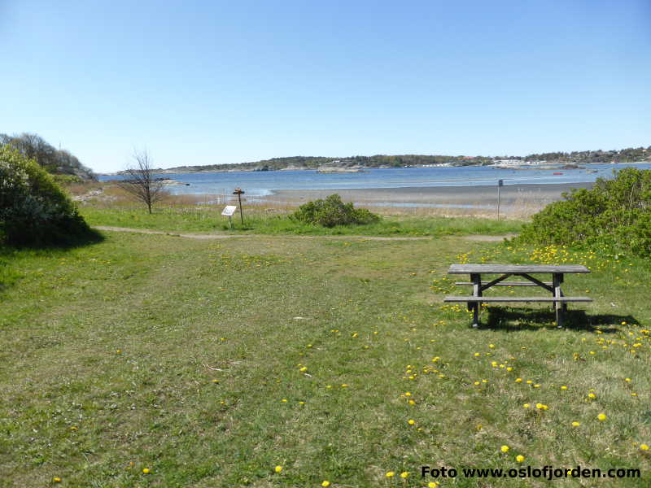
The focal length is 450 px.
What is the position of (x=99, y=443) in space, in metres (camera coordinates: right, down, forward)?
(-2.21, 1.96, 4.37)

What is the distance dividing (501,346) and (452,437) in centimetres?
251

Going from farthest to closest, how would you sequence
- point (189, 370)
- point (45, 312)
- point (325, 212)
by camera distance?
point (325, 212) > point (45, 312) > point (189, 370)

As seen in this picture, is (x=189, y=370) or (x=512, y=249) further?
(x=512, y=249)

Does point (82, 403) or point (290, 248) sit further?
point (290, 248)

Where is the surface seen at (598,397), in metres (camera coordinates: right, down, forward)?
(2.86, 1.61, 4.66)

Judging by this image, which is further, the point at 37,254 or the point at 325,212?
the point at 325,212

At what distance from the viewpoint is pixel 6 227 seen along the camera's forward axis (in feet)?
43.8

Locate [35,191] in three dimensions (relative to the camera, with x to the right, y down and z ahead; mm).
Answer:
(-10023, -1813, 15398)

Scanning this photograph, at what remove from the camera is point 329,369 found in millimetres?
5996

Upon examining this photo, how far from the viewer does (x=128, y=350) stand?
6.84 meters

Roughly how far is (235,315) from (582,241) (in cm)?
970

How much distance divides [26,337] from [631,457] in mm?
8306

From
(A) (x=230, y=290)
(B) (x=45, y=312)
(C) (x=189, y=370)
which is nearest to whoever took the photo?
(C) (x=189, y=370)

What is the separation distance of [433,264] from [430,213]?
16750 mm

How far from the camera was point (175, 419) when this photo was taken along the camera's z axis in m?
4.82

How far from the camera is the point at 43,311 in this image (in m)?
8.86

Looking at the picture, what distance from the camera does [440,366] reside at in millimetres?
5809

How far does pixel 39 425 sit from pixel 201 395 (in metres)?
1.66

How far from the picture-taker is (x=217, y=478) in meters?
3.81

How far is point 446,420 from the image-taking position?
177 inches

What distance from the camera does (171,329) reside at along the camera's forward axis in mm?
7906

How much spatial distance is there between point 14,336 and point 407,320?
6.65m
